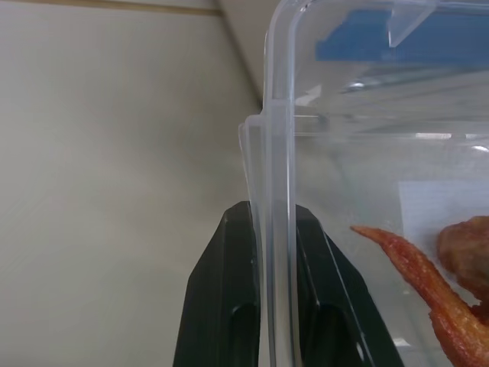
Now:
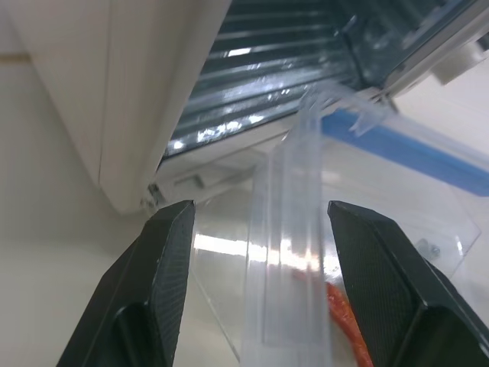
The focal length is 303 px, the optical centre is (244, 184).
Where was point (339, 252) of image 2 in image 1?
on the gripper
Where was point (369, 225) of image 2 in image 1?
on the gripper
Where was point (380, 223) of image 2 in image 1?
on the gripper
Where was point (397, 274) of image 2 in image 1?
on the gripper
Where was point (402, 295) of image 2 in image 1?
on the gripper
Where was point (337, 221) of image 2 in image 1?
on the gripper
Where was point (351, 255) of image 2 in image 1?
on the gripper
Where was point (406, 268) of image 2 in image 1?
on the gripper
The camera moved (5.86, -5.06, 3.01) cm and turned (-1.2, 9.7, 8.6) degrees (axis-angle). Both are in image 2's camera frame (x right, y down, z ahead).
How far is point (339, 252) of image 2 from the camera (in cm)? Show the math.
In image 1: it moves with the camera, so can't triangulate
Depth by eye: about 9.0 cm
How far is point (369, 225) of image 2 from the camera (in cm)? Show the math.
In image 1: it moves with the camera, so can't triangulate
Depth by eye: about 7.5 cm
